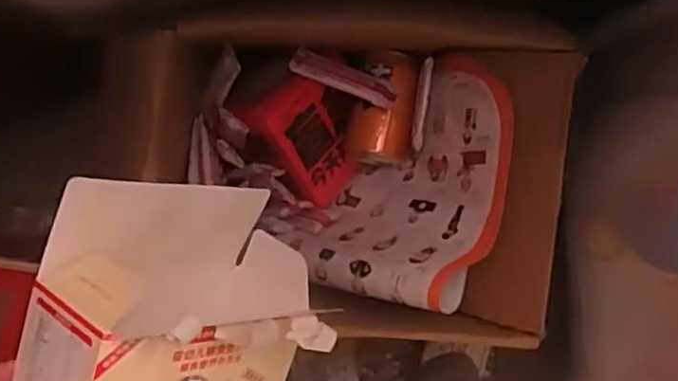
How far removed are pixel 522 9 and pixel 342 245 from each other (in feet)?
0.955

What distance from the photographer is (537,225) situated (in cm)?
63.4

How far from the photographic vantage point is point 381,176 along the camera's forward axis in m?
0.779

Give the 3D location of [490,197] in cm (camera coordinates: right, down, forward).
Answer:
(13.3, 0.6, 63.6)

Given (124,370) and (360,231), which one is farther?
(360,231)

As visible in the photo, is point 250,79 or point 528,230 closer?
point 528,230

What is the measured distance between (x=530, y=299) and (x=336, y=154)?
0.253m

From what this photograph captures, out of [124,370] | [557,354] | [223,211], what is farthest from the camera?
[557,354]

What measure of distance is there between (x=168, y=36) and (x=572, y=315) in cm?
59.9

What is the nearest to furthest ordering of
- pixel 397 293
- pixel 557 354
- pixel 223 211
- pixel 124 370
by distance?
pixel 124 370 < pixel 223 211 < pixel 397 293 < pixel 557 354

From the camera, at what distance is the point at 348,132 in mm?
772

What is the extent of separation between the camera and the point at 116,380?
41.8 centimetres

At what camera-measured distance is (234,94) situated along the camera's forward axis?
2.408 feet

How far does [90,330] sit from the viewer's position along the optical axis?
41.1cm

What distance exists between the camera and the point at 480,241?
62.4 centimetres

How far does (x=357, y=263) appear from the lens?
675 millimetres

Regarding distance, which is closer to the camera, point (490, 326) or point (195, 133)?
point (490, 326)

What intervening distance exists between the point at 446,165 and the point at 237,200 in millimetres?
243

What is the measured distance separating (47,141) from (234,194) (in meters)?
0.616

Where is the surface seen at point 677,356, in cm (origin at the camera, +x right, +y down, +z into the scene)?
(43.2, 21.2, 93.5)

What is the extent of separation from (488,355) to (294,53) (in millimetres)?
488

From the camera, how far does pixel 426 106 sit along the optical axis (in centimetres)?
73.2

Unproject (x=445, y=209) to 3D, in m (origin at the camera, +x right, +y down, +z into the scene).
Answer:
(0.100, 0.018, 0.684)
